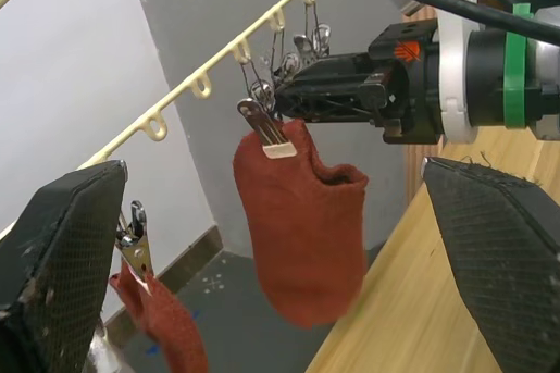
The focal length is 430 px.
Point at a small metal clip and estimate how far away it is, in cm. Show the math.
Location: (277, 147)
Edge pixels: (239, 101), (285, 156)
Apparent size = √((285 − 239)² + (156 − 101)²) = 72 px
Physical size ≈ 4.0 cm
Depth = focal length × physical size / apparent size = 430 × 4.0 / 72 = 23.9 cm
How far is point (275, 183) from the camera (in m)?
0.25
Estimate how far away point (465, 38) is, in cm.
18.6
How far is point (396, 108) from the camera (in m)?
0.21
